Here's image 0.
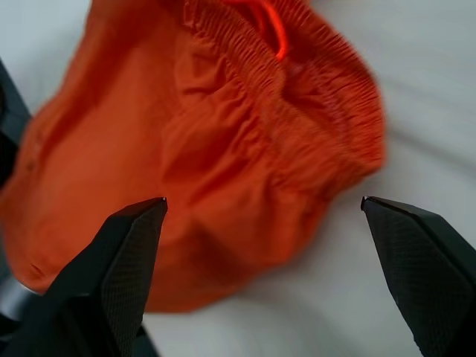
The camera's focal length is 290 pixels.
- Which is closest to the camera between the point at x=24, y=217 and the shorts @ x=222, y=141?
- the shorts @ x=222, y=141
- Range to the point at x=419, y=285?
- 7.4 centimeters
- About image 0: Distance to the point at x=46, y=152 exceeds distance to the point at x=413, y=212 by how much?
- 11.7 centimeters
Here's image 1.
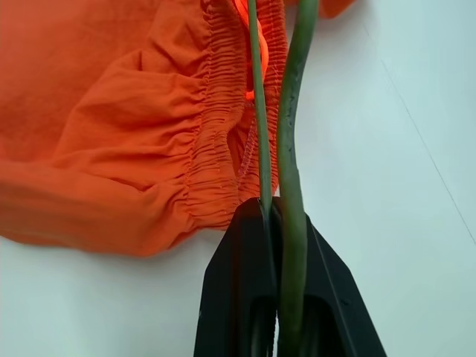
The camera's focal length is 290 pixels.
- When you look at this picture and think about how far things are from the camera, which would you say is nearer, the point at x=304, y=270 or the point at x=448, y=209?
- the point at x=304, y=270
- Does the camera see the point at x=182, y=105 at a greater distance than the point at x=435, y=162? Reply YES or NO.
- NO
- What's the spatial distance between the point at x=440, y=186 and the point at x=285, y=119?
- 28.8 centimeters
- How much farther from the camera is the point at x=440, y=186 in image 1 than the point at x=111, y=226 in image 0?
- 20.7 centimeters
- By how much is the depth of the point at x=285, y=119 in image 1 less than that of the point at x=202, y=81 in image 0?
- 7.1 centimeters
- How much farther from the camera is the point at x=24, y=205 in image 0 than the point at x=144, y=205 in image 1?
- 7.1 centimeters
